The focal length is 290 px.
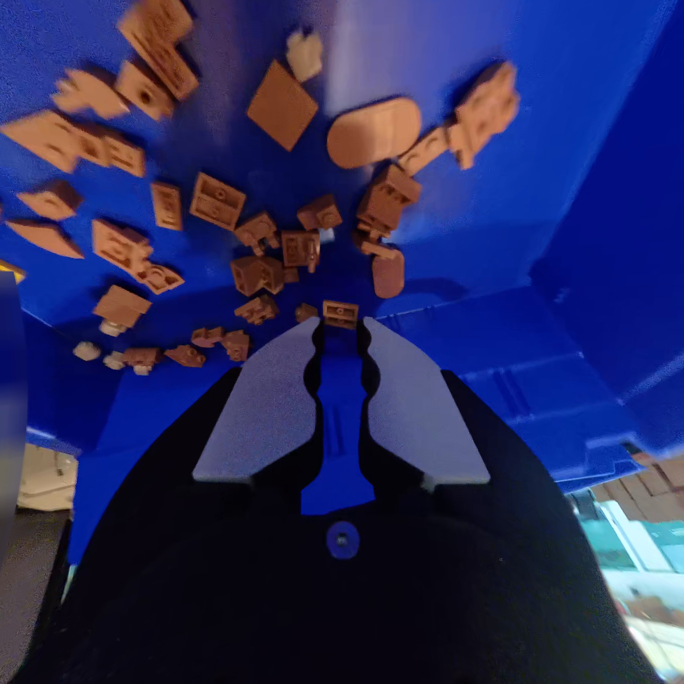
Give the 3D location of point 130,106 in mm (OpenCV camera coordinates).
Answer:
(-58, -65, 79)

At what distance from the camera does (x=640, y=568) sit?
4515mm

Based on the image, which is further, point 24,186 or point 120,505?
point 24,186

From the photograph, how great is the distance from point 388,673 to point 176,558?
3.5cm

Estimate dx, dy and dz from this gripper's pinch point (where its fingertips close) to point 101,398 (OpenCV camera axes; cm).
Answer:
(-14.0, 4.2, 2.3)

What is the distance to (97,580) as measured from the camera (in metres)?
0.047

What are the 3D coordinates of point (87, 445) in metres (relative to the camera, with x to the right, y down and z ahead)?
(-0.139, 0.057, 0.157)

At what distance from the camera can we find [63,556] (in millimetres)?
543

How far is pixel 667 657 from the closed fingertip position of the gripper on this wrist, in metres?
7.011

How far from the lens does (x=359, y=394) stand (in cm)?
15.9

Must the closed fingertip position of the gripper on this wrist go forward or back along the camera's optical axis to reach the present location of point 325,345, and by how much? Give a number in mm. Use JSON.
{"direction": "forward", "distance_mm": 31}

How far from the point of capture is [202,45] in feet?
0.248

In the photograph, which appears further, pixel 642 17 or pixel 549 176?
pixel 549 176

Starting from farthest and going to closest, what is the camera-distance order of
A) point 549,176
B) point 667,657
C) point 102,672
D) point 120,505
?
point 667,657 → point 549,176 → point 120,505 → point 102,672

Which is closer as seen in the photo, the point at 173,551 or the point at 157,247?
the point at 173,551

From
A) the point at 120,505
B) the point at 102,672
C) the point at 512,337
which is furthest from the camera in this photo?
the point at 512,337

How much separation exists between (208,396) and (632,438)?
6.95 inches

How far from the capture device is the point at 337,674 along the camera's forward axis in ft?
0.121

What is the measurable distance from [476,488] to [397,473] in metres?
0.017

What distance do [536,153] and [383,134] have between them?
6.3 cm

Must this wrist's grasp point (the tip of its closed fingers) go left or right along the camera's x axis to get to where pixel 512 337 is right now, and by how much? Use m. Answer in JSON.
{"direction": "right", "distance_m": 0.093}

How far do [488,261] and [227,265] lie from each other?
0.132 meters

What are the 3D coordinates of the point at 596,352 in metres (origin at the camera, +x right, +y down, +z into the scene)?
(0.123, 0.005, 0.139)

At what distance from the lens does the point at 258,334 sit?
6.80 inches

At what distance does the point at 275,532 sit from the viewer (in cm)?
5.0

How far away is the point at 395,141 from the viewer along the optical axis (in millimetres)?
98

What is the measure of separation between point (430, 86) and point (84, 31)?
9.4 cm
